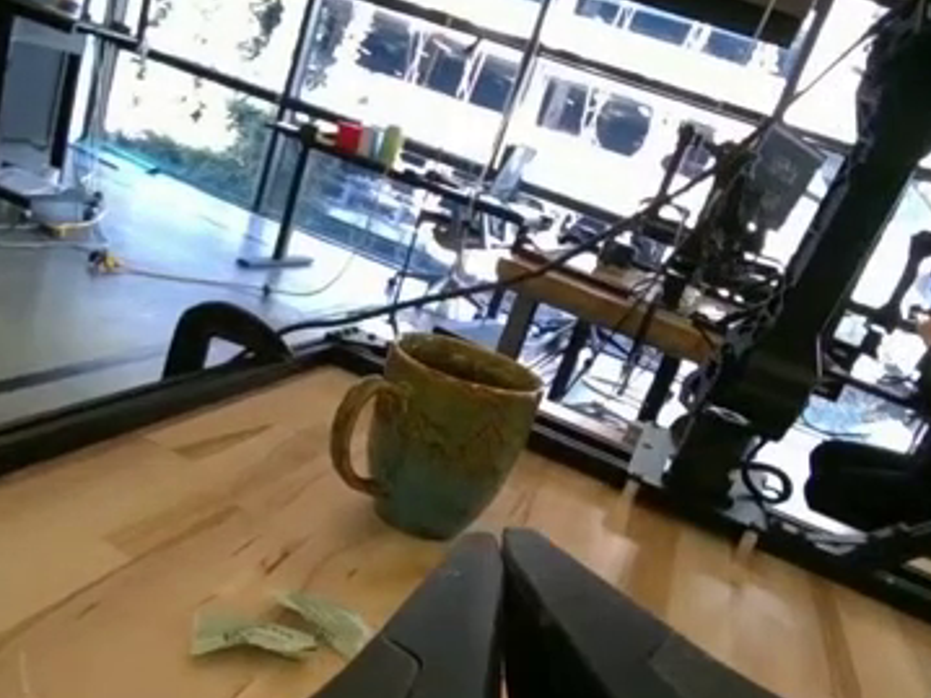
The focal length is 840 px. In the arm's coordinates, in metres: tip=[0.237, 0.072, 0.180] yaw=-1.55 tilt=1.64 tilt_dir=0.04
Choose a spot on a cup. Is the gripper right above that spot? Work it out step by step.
Cup: pixel (457, 395)
Where the gripper would land: below the image
Error right in the image ≈ 0.027 m
Error up in the image ≈ 0.380 m
Image right, in the arm's axes = (cos(yaw), sin(yaw)) = (cos(-1.55), sin(-1.55)) = (0.021, -1.000)
Image up, in the arm's axes = (-sin(yaw), cos(yaw)) = (1.000, 0.021)
Move = error right * image right + error up * image up = 0.027 * (0.021, -1.000) + 0.380 * (1.000, 0.021) = (0.381, -0.019) m
New position = tip + move = (0.237, 0.072) + (0.381, -0.019) = (0.618, 0.053) m
Distance to move = sqrt(0.381^2 + (-0.019)^2) = 0.381 m
Lined up (within 0.02 m)? 0.381 >= 0.02, so no
